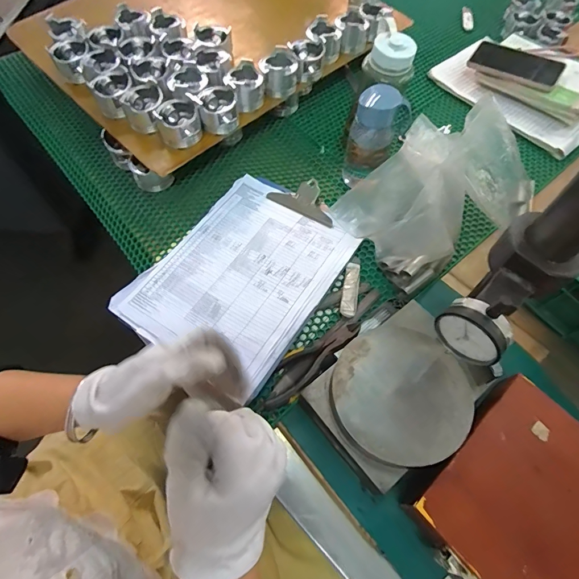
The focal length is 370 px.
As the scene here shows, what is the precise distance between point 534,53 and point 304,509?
930mm

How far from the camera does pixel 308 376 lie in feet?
1.481

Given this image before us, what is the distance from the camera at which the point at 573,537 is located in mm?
356

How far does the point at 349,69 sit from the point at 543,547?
2.678ft

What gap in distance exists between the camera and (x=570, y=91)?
67.9cm

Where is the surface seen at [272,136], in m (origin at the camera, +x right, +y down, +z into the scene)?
(-0.033, -0.290, 0.699)

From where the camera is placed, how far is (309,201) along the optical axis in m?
0.583

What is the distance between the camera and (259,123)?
0.704 meters

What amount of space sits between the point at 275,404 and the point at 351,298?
0.177 m

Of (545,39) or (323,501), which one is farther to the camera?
(545,39)

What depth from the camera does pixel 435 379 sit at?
15.76 inches

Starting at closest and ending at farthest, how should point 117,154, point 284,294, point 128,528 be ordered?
point 128,528 < point 284,294 < point 117,154

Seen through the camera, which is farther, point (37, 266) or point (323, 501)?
point (37, 266)

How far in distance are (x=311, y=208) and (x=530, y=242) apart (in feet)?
1.091

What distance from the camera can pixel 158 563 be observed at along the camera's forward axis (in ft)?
1.313

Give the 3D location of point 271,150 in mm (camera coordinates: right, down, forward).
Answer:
(-34, -259, 690)

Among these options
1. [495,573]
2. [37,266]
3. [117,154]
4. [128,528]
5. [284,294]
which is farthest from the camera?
[37,266]

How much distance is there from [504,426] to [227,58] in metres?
0.667

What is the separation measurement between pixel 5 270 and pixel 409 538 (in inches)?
57.80

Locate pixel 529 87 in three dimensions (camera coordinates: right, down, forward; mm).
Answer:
(457, -385, 706)

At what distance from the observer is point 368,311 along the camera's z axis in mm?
512

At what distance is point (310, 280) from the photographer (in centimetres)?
52.0

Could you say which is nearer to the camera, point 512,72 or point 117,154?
point 117,154
